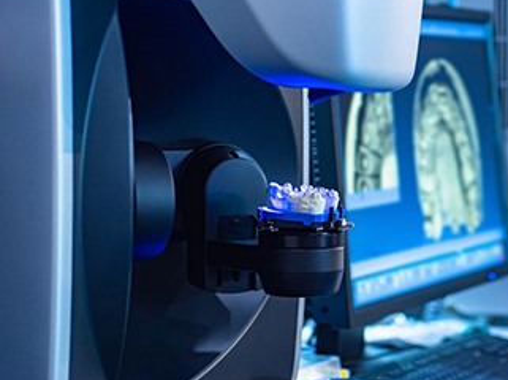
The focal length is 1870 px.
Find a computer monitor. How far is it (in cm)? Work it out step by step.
Position in the image: (418, 176)
Opposite edges: (383, 315), (456, 11)
Apparent size = sqrt((456 - 383)^2 + (315 - 11)^2) = 313 px
Actual size: about 39.8 cm
Distance = focal length * actual size / apparent size = 1870 * 39.8 / 313 = 237.8 cm
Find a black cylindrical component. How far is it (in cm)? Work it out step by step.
Position in the image: (152, 201)
Opposite edges: (149, 143), (152, 257)
Apparent size = sqrt((152 - 149)^2 + (257 - 143)^2) = 114 px
Actual size: about 10.2 cm
Distance = focal length * actual size / apparent size = 1870 * 10.2 / 114 = 167.3 cm
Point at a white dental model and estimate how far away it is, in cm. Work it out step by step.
Position in the image: (303, 198)
Opposite edges: (269, 195), (337, 201)
Apparent size = sqrt((337 - 269)^2 + (201 - 195)^2) = 68 px
Actual size: about 6.1 cm
Distance = focal length * actual size / apparent size = 1870 * 6.1 / 68 = 167.8 cm
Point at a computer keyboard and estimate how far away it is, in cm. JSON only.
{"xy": [475, 371], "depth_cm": 218.1}
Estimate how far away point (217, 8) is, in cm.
160.9
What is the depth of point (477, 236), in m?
2.52
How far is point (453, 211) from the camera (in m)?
2.47
